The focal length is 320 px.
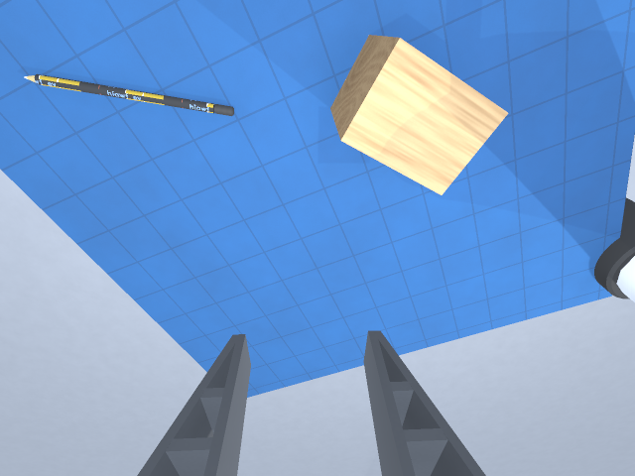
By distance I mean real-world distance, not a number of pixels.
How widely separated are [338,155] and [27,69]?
0.237 metres

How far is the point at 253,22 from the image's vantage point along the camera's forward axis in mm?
220

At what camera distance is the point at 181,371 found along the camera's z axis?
5.049 feet

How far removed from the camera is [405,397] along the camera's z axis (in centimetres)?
8.4

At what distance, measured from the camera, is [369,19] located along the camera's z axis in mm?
222

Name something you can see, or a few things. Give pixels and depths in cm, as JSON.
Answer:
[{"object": "pen", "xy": [131, 94], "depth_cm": 23.6}, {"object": "block", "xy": [412, 113], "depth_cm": 17.4}]

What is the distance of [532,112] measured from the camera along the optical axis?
0.853 feet

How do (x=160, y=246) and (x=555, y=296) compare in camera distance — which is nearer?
(x=160, y=246)

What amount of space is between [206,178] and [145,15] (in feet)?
0.392

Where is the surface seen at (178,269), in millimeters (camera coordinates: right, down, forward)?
(-146, 33, 335)

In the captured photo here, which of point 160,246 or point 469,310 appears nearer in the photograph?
point 160,246

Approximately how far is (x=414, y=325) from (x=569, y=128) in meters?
0.254

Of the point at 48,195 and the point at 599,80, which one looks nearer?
the point at 599,80

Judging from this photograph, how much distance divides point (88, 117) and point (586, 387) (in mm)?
2393

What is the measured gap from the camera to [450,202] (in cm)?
30.3

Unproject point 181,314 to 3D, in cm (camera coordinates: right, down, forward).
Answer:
(-15.8, 8.9, 37.1)

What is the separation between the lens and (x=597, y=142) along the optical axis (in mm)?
276

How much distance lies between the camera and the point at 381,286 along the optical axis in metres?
0.357
